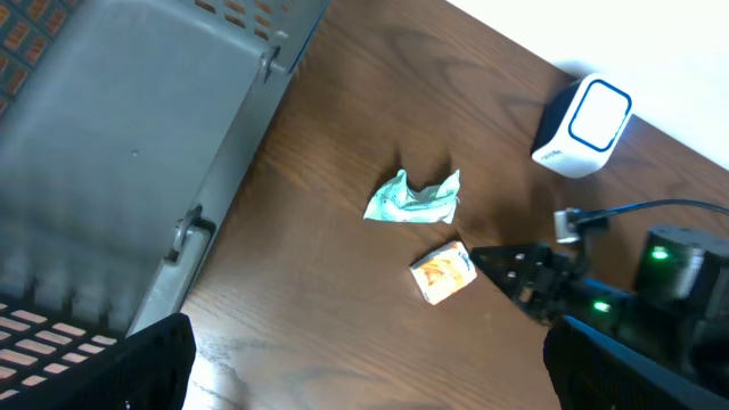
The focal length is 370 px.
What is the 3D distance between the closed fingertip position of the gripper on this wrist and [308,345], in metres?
0.395

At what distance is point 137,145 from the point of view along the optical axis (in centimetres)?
44.0

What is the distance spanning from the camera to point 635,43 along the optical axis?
1.667 ft

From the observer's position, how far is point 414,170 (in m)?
0.521

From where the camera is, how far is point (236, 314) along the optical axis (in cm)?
44.3

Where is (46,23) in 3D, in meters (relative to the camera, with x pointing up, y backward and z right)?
(0.201, -0.406, -0.354)

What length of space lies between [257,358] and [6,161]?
357mm

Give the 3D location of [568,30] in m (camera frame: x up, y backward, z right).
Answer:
(0.255, -0.533, 0.295)

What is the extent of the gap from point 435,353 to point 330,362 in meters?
0.140

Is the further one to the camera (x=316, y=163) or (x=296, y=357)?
(x=316, y=163)

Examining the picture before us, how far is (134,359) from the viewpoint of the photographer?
0.249ft

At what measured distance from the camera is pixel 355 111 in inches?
20.22

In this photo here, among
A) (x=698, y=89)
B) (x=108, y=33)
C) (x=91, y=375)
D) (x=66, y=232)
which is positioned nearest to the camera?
(x=91, y=375)

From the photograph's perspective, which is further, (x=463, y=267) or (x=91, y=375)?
(x=463, y=267)

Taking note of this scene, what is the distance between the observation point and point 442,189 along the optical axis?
502mm

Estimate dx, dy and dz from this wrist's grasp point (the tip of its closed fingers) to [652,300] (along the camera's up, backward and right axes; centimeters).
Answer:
(-4.8, -22.1, 24.8)

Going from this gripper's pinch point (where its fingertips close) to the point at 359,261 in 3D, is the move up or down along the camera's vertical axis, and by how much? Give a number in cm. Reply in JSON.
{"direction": "down", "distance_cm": 4.0}

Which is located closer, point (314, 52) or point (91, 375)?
point (91, 375)

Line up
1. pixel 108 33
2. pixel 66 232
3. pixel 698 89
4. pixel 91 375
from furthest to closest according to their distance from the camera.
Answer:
1. pixel 698 89
2. pixel 108 33
3. pixel 66 232
4. pixel 91 375

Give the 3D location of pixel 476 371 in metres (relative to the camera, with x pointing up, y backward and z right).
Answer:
(-0.227, -0.502, 0.150)

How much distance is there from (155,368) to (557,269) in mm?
391

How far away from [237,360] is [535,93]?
1.890ft

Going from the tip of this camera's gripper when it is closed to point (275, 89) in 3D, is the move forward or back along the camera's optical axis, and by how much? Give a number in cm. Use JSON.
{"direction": "forward", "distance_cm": 20.8}

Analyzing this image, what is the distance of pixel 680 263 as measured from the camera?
0.297 metres

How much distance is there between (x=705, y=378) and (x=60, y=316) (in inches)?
23.40

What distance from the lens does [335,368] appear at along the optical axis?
0.461 metres

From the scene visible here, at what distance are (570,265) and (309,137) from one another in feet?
1.135
